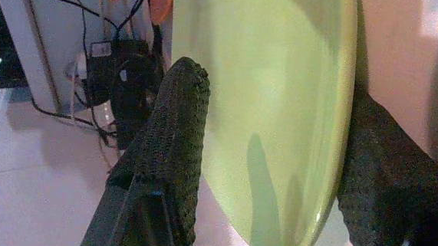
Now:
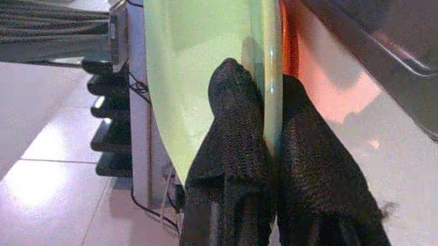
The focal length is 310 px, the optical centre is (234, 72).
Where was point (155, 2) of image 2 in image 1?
out of view
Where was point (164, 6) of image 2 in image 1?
out of view
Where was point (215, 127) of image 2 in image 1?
on the gripper
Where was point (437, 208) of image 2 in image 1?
out of view
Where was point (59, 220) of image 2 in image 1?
out of view
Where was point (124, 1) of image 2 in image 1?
out of view
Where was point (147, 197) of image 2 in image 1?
[53, 103]
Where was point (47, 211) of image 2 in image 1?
out of view
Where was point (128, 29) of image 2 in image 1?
out of view
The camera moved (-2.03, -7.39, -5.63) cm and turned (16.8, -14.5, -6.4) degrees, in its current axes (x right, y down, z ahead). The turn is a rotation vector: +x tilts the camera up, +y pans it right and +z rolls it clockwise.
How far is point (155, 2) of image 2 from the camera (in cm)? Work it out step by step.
In image 1: out of view, so can't triangulate
Depth by eye ≈ 22.0 cm
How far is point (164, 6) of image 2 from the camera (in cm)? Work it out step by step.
In image 1: out of view, so can't triangulate
Depth by eye ≈ 20.9 cm
